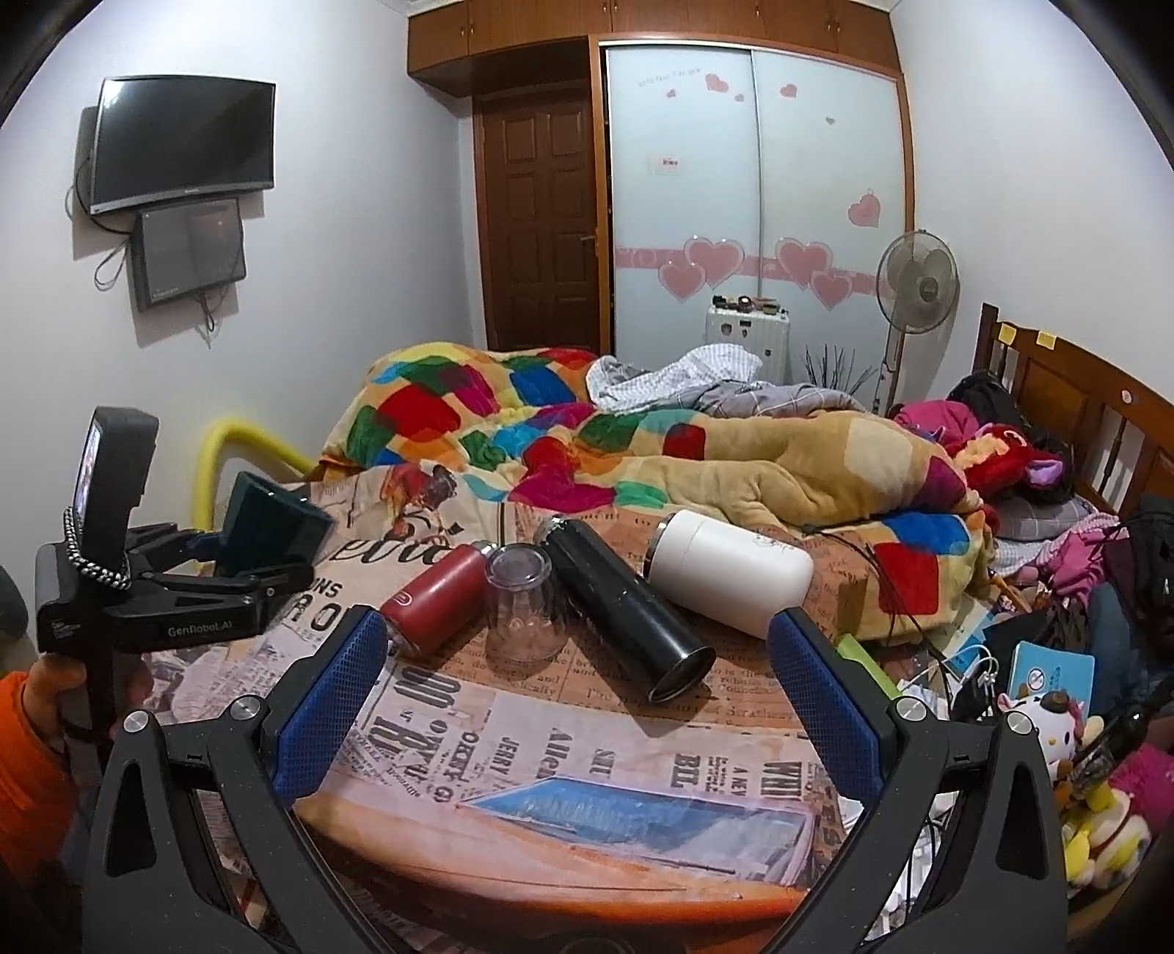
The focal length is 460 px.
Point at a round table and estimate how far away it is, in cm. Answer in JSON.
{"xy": [587, 742], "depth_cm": 29.7}
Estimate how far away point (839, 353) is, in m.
1.867
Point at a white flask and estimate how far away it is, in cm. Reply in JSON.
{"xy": [730, 573], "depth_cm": 34.1}
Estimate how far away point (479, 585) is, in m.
0.386
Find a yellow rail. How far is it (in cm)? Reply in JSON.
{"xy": [235, 434], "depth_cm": 115.4}
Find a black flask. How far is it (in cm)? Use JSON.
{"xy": [624, 610], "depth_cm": 33.3}
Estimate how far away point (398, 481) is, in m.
0.711
